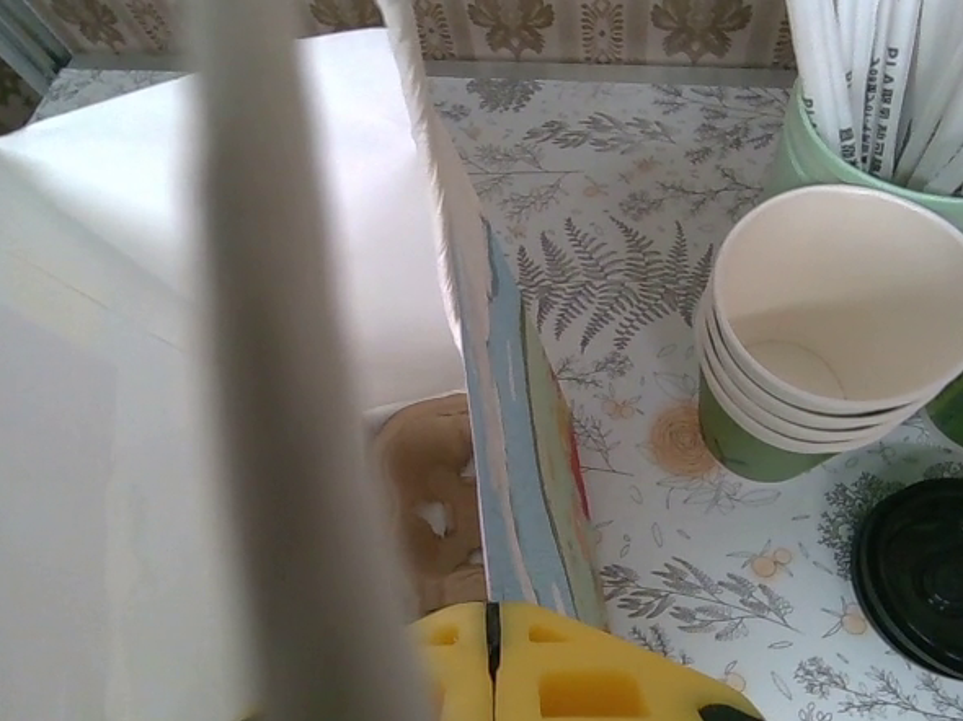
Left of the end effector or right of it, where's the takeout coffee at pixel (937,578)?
Right
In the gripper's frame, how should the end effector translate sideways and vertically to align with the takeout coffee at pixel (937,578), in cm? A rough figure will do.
21 cm right, 13 cm down
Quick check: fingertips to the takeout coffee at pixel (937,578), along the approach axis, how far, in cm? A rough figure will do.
16 cm
